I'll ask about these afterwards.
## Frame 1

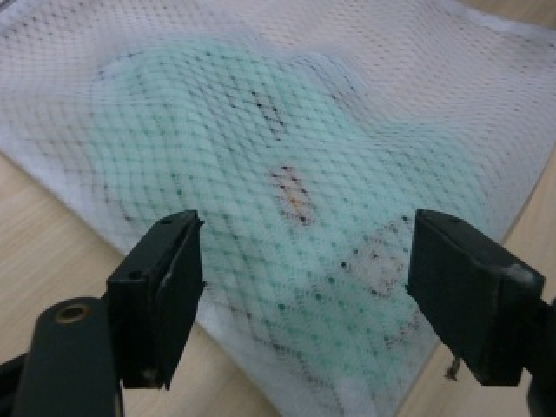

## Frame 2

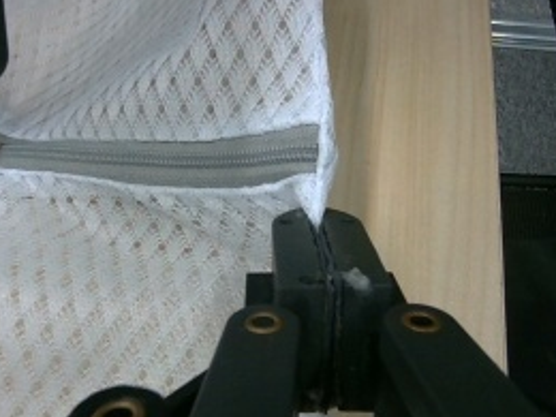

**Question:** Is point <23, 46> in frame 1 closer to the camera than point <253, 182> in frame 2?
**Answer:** No

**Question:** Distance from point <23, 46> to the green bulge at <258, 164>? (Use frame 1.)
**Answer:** Approximately 17.0 cm

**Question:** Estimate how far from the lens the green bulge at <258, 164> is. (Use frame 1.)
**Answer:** Approximately 17.7 cm

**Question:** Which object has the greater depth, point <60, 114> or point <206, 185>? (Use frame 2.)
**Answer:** Point <60, 114>

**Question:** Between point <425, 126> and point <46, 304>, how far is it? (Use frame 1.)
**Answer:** Approximately 19.8 cm

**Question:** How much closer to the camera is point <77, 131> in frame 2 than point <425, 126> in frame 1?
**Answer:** 4.1 cm

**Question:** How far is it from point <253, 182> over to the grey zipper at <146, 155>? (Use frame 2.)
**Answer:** Approximately 4.5 cm

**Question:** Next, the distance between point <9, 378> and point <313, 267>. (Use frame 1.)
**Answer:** Approximately 10.8 cm

